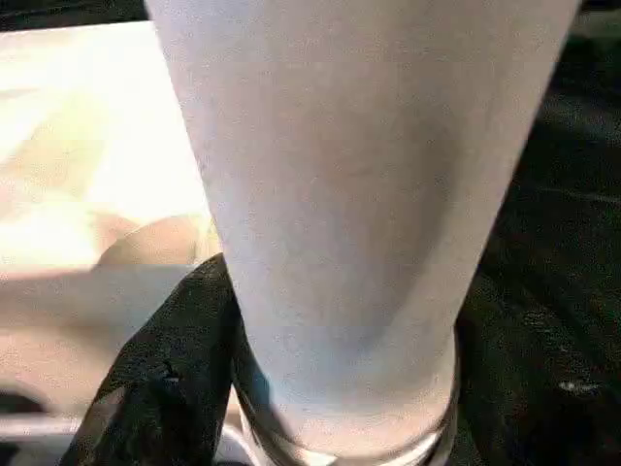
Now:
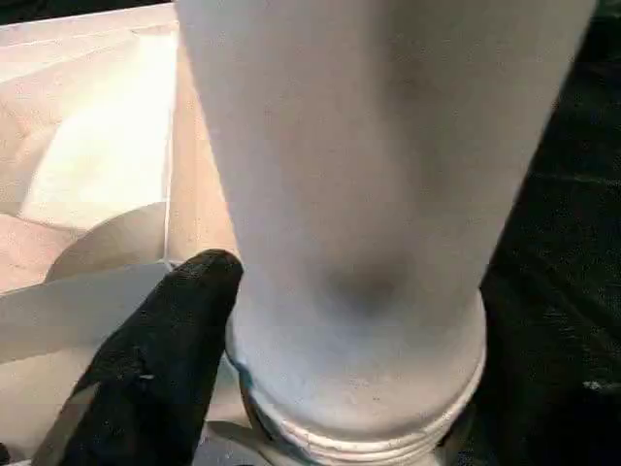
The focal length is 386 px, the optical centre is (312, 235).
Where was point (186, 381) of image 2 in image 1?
on the gripper
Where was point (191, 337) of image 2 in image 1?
on the gripper
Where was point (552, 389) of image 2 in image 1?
on the gripper
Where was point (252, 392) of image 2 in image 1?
on the gripper
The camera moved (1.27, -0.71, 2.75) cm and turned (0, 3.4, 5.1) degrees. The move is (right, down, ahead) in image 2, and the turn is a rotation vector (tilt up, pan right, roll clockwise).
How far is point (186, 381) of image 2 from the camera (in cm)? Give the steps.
In image 1: it moves with the camera, so can't triangulate
Depth by eye ≈ 7.1 cm
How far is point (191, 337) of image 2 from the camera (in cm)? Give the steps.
In image 1: it moves with the camera, so can't triangulate
Depth by eye ≈ 7.5 cm
